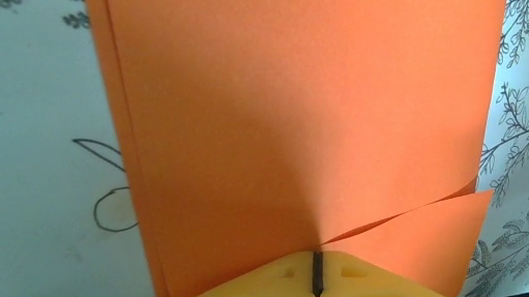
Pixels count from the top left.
The off-center distance of the thin bright orange paper sheet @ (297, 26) from the gripper centerline is 0.4 cm to the left.
Along the gripper's pointing direction, the thin bright orange paper sheet lies ahead of the fingertips by 0.6 cm.
